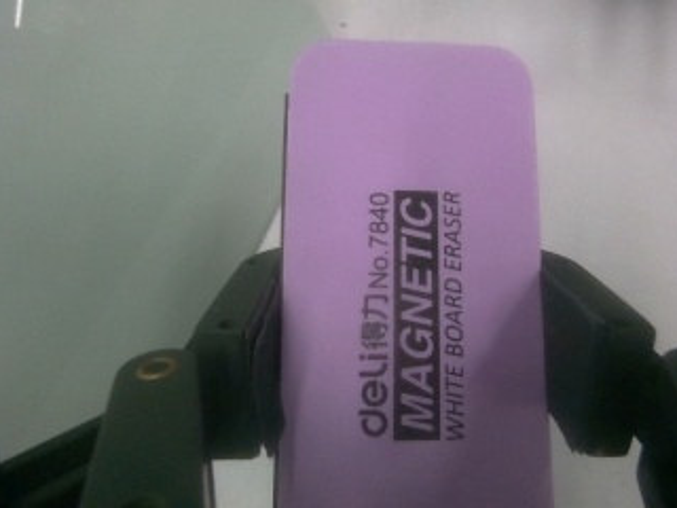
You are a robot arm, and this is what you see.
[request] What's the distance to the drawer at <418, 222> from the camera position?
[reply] This photo doesn't show any drawer.
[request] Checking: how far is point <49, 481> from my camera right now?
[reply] 63 millimeters.
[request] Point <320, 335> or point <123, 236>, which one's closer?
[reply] Pretty sure it's point <320, 335>.
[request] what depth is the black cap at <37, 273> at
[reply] I don't see the black cap anywhere in the frame.
